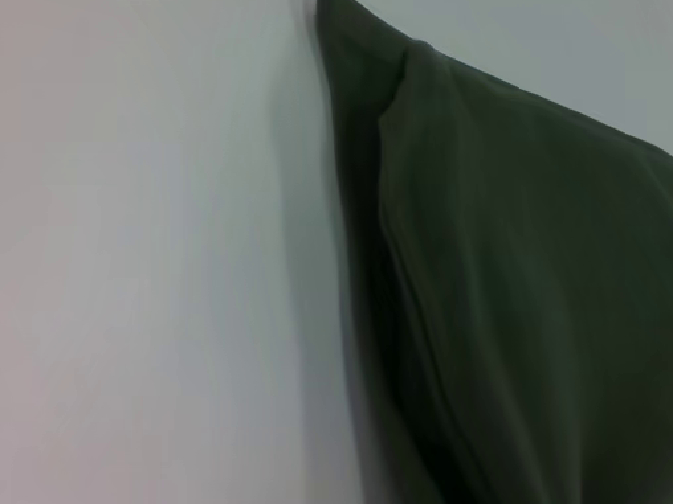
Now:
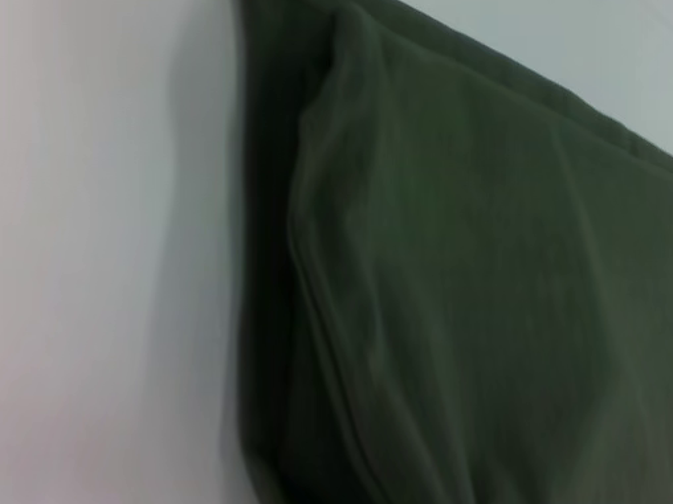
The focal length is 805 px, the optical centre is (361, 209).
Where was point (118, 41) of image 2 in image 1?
[214, 395]
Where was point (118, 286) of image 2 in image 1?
out of view
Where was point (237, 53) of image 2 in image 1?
[349, 377]
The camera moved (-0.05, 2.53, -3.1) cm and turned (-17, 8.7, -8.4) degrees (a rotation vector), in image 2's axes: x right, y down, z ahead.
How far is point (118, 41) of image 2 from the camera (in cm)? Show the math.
Same point in image 1: (214, 395)
Lens distortion: small
Corrected for the turn = (214, 395) rotated by (17, -8.7, 8.4) degrees = (78, 123)
Shift in y = 123 − 41 = 82 px
Pixels from centre = 123 − 209 = -86 px
Depth = (focal length × move down − pixels from centre × move ahead) ÷ shift = (805 × 2.53 − (-86) × (-3.1)) ÷ 82 = (2036.65 − 266.6) ÷ 82 = 1770.05 ÷ 82 = 21.6 cm
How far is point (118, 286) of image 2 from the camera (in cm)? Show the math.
Same point in image 1: out of view, so can't triangulate
Depth ≈ 20.5 cm
